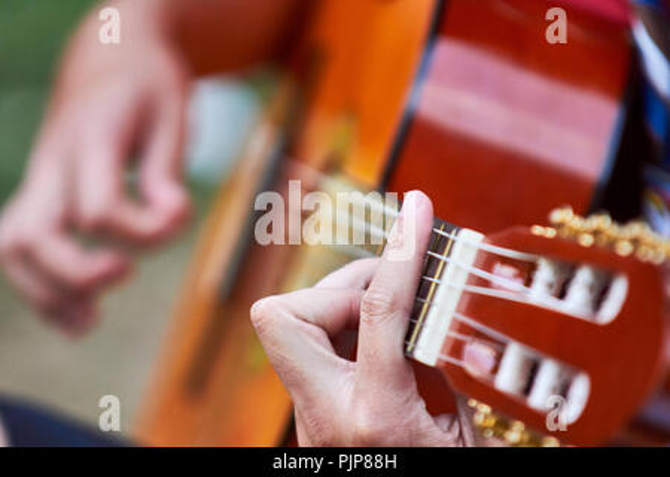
Distance (the guitar fret @ x=434, y=273, the gold tuning machine @ x=506, y=428): 0.065 m
the gold tuning machine @ x=506, y=428 depth (from camera): 0.509 m
the guitar fret @ x=434, y=273 depth estimate: 0.505 m
the guitar fret @ x=434, y=273 longest visible dimension: 0.051 m
